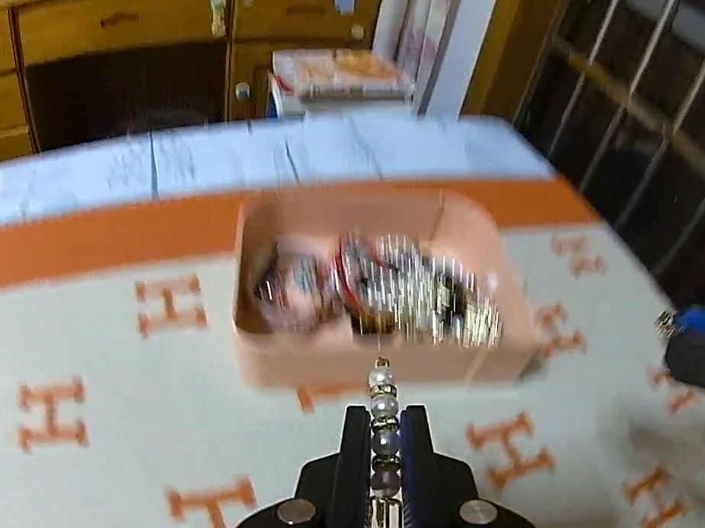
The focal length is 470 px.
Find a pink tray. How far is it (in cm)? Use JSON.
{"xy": [456, 229], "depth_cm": 35.4}
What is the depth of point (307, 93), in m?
0.764
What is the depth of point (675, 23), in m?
0.537
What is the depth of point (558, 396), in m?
0.301
